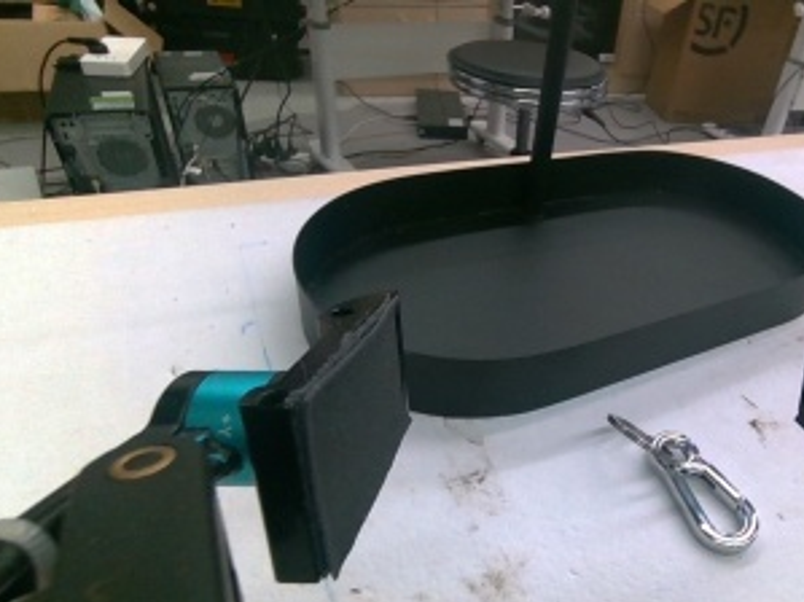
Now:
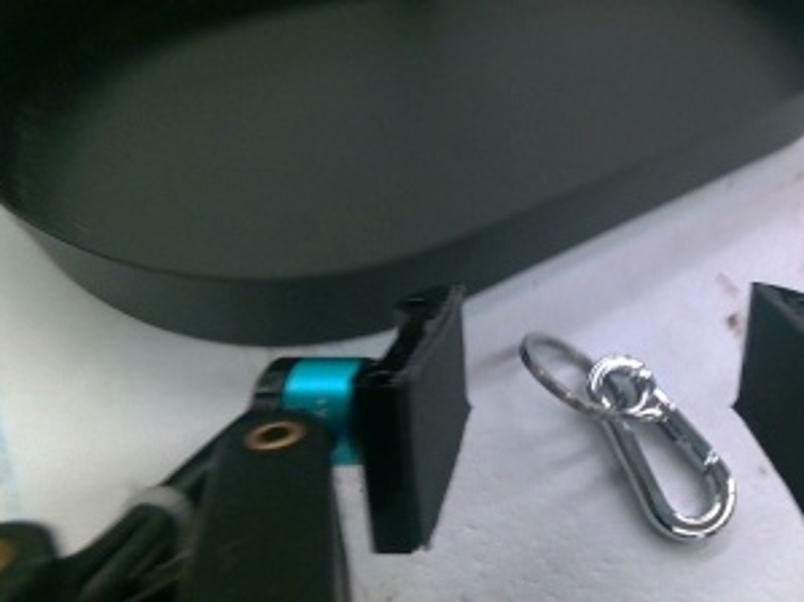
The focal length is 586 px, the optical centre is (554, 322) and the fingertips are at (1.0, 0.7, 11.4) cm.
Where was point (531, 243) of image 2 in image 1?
[608, 365]
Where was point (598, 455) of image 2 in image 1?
[660, 495]
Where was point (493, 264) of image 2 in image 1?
[583, 376]
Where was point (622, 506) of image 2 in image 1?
[678, 528]
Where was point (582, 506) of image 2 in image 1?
[650, 525]
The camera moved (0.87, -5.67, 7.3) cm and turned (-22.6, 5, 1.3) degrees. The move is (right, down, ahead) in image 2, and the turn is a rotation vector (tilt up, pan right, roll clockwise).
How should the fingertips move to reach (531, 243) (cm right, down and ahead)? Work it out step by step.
Same point in image 1: (608, 365)
Lens distortion: small
Corrected for the turn = (608, 365) rotated by (22.6, -5, -1.3) degrees = (556, 126)
Shift in y = 126 - 243 = -117 px
Pixels from centre = 126 - 322 = -196 px
Depth = (focal length × move down - pixels from centre × move ahead) / shift = (586 × (-5.67) - (-196) × 7.3) / (-117) = (-3322.62 - (-1430.8)) / (-117) = -1891.82 / (-117) = 16.2 cm
Right of the camera = (x - centre x) × depth / focal length = (531 - 554) × 16.2 / 586 = -0.6 cm
Down from the camera = (y - centre y) × depth / focal length = (243 - 322) × 16.2 / 586 = -2.2 cm
From the fingertips = (right, down, depth) - fingertips = (-0.6, -2.2, 16.2) - (1.0, 0.7, 11.4) = (-1.6, -2.9, 4.8) cm
Between the fingers? no
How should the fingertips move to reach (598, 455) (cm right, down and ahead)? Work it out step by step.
Same point in image 1: (660, 495)
Lens distortion: small
Corrected for the turn = (660, 495) rotated by (22.6, -5, -1.3) degrees = (606, 256)
Shift in y = 256 - 455 = -199 px
Pixels from centre = 256 - 322 = -66 px
Depth = (focal length × move down - pixels from centre × move ahead) / shift = (586 × (-5.67) - (-66) × 7.3) / (-199) = (-3322.62 - (-481.8)) / (-199) = -2840.82 / (-199) = 14.3 cm
Right of the camera = (x - centre x) × depth / focal length = (598 - 554) × 14.3 / 586 = 1.1 cm
Down from the camera = (y - centre y) × depth / focal length = (455 - 322) × 14.3 / 586 = 3.2 cm
From the fingertips = (right, down, depth) - fingertips = (1.1, 3.2, 14.3) - (1.0, 0.7, 11.4) = (0.1, 2.5, 2.9) cm
Between the fingers? no
